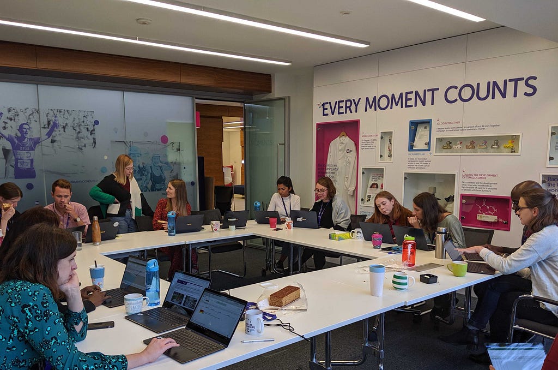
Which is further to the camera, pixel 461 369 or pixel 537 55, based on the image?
pixel 537 55

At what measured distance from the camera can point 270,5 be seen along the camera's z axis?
3705mm

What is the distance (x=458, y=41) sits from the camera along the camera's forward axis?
4699 mm

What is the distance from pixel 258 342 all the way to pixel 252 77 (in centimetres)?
555

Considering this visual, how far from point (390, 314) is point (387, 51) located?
3327 millimetres

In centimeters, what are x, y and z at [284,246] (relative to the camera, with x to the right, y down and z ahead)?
(7, 80, 529)

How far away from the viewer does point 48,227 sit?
1.62 meters

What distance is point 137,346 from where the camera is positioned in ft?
6.05

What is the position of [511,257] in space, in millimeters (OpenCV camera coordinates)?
(1617, 502, 2857)

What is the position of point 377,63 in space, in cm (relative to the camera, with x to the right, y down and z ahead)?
(134, -164, 555)

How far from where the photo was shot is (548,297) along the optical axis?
279 centimetres

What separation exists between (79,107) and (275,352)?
4372mm

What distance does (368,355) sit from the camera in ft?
10.8

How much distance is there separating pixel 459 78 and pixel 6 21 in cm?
467

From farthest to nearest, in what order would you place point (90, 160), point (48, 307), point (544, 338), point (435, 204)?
point (90, 160), point (435, 204), point (544, 338), point (48, 307)

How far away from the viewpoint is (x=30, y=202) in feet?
17.7

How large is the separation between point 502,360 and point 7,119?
582 centimetres

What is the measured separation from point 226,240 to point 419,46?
10.9 feet

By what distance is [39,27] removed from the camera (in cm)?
401

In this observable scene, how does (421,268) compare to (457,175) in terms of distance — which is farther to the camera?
(457,175)

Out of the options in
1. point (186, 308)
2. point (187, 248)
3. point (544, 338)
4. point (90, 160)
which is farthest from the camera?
point (90, 160)

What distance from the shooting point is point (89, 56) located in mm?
5309

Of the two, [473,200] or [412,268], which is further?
[473,200]
